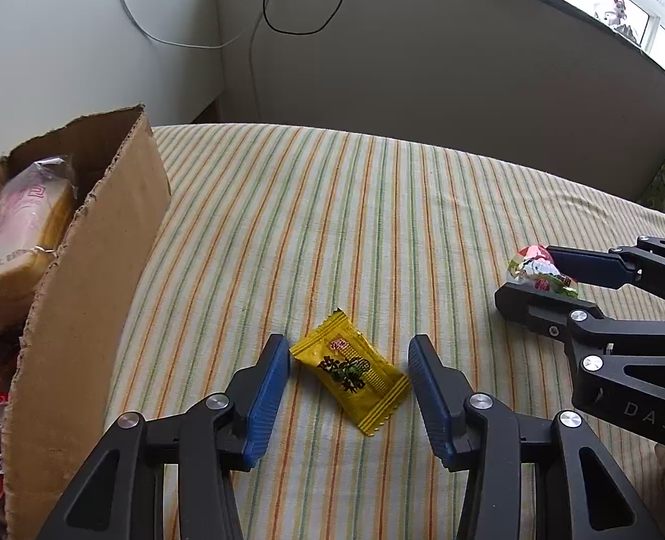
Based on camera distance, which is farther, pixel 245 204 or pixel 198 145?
pixel 198 145

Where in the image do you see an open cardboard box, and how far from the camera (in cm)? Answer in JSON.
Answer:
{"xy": [86, 290], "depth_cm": 8.9}

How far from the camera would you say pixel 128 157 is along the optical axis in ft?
0.36

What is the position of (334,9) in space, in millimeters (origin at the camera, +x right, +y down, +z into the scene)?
(-4, -448, 400)

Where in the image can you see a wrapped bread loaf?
(14, 229)

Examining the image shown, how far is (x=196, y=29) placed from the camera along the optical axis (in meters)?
0.38

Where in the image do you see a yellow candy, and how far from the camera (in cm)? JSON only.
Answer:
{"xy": [349, 376], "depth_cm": 11.1}

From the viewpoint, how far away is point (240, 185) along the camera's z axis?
0.18 metres

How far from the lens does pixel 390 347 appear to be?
0.416 ft

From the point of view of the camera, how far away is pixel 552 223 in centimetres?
17.6

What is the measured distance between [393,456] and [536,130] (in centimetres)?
66.7

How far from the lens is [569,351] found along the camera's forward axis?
0.284 ft

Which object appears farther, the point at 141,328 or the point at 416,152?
the point at 416,152

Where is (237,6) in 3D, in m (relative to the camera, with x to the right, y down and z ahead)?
(-0.184, -0.479, 0.401)

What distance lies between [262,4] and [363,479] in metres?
0.64

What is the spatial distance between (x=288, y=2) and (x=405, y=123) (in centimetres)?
33.1

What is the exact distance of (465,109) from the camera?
50.6 centimetres

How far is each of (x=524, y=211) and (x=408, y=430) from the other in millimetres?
162

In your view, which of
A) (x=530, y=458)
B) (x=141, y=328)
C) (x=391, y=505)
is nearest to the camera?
(x=530, y=458)

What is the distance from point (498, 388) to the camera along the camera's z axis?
4.54 inches
